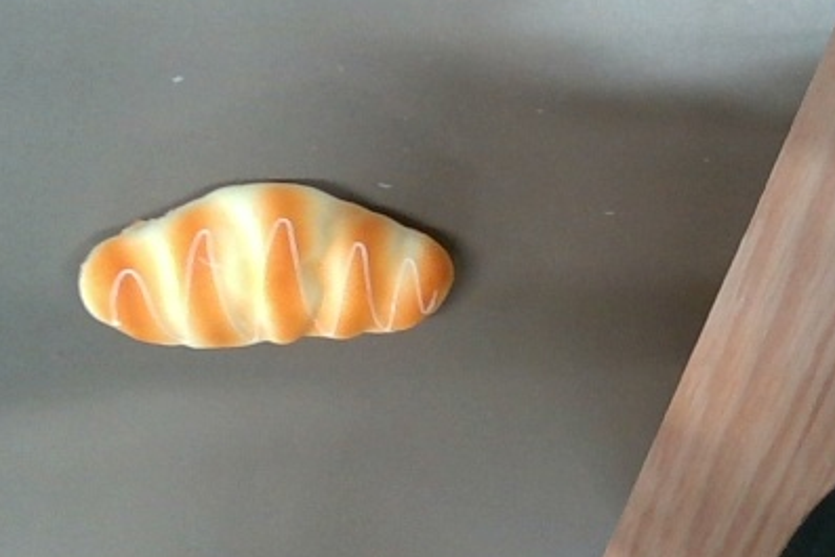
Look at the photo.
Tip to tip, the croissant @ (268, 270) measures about fourteen centimetres.
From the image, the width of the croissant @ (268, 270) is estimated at six centimetres.
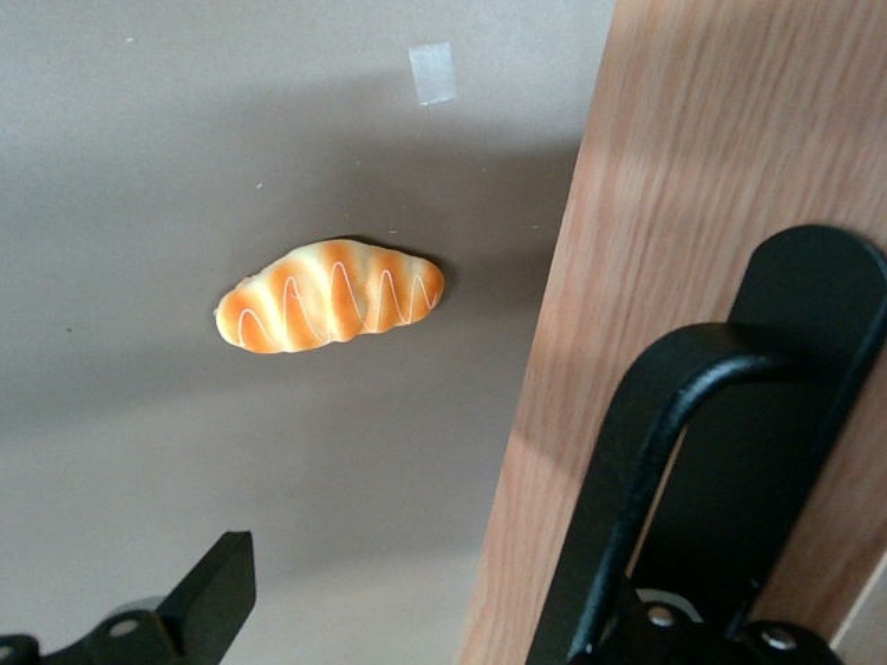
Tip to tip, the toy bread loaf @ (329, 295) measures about thirteen centimetres.
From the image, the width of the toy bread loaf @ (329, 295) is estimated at six centimetres.
